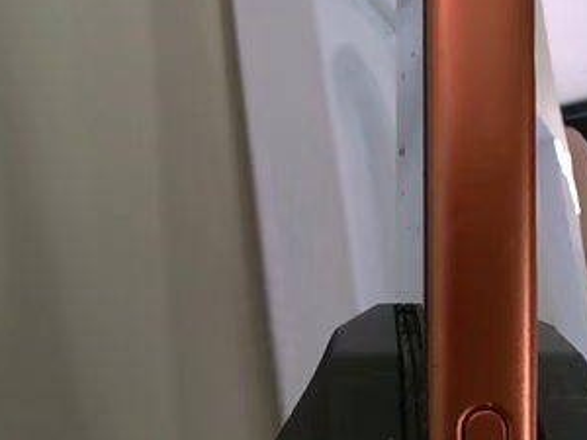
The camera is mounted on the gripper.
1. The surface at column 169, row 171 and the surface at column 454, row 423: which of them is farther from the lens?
the surface at column 169, row 171
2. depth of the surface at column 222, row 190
about 17 cm
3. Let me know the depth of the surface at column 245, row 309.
about 16 cm
